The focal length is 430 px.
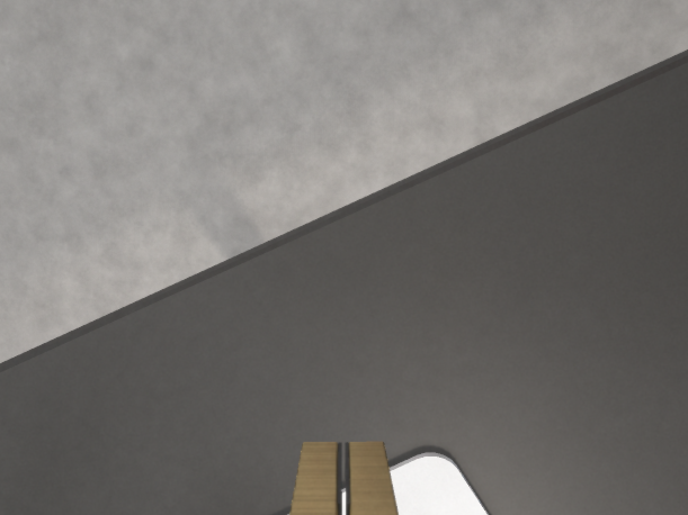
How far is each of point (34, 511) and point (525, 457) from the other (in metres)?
0.246

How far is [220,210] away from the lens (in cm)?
100.1

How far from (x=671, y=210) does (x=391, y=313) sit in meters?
0.109

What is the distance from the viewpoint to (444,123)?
91.3 centimetres

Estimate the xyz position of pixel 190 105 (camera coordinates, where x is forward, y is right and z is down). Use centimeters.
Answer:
(94.9, -33.9, -33.7)

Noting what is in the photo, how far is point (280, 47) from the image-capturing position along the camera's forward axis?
90.5cm

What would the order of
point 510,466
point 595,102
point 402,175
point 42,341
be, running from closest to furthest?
point 595,102, point 510,466, point 402,175, point 42,341

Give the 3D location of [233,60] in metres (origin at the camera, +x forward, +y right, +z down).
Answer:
(0.919, -0.236, -0.422)

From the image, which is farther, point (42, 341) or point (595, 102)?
point (42, 341)

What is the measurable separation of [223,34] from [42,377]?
35.04 inches

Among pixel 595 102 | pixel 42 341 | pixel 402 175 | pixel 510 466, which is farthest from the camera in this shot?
pixel 42 341

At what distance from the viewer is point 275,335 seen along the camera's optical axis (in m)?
0.185

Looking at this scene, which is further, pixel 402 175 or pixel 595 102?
pixel 402 175

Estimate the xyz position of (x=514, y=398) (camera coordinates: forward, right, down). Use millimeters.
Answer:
(182, 71, 59)

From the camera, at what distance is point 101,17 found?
0.920 metres

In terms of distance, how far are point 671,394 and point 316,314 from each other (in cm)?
14.7

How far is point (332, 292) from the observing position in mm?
178

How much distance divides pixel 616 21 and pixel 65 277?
1349 mm

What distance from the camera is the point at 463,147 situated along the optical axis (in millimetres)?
922

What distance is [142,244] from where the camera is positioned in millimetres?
1039

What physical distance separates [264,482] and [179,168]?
90.8 cm

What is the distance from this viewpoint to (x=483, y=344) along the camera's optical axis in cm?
17.8
